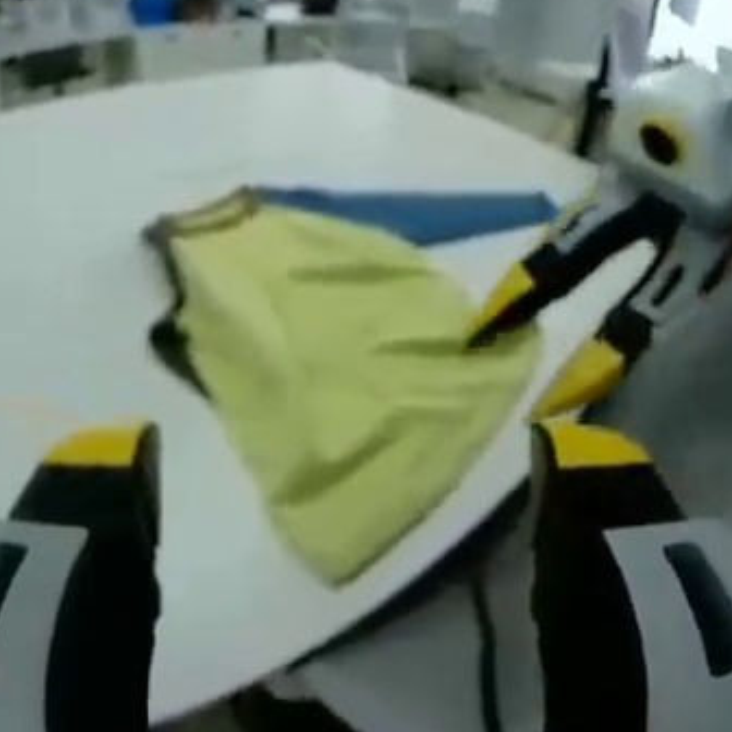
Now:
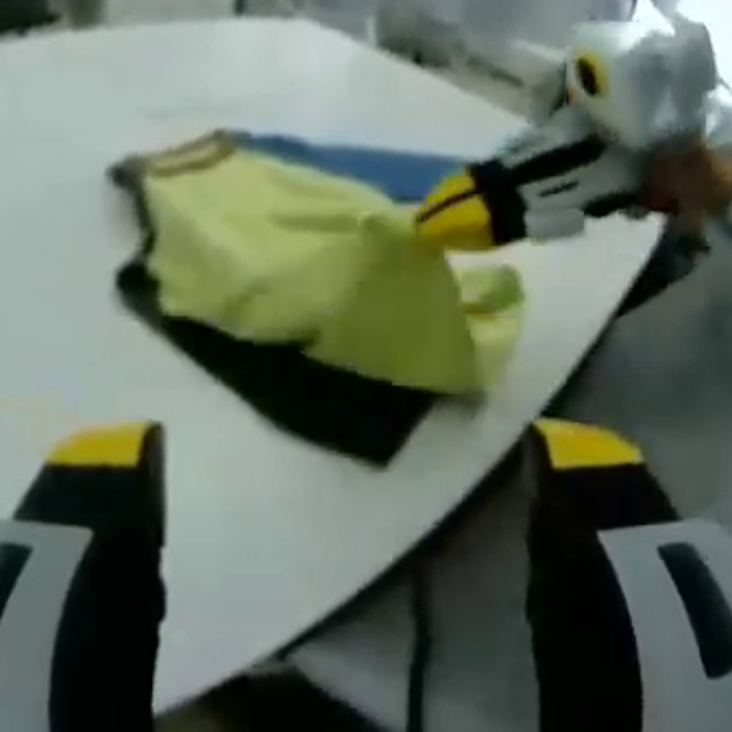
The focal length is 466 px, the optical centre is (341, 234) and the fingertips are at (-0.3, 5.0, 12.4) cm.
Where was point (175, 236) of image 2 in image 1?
[202, 293]
